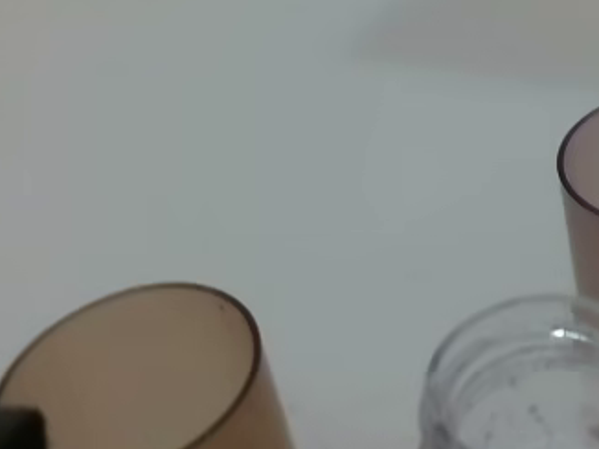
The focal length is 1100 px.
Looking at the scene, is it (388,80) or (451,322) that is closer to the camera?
(451,322)

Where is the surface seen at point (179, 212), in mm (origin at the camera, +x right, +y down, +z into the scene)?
(-54, -6, 503)

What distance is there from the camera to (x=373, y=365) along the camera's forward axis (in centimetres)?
40.2

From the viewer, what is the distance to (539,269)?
0.419 metres

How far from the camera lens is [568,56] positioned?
53.1 centimetres

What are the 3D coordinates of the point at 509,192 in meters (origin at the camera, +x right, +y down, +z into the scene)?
(0.088, -0.013, 0.460)

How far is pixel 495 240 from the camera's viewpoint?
438 mm

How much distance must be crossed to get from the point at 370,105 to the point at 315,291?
0.431 feet

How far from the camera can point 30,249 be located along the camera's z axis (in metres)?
0.505

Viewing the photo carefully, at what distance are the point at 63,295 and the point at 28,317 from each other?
1.6 centimetres

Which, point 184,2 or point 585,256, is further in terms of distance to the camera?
point 184,2

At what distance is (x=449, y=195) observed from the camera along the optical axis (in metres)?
0.467

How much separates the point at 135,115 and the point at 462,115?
0.172 m

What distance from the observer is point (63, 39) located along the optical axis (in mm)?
664

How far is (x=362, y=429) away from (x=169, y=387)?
3.63 inches

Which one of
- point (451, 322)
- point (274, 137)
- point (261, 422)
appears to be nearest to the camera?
point (261, 422)

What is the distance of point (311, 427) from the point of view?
1.264 ft

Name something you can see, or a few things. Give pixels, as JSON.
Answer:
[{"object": "amber cup", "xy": [166, 444]}]
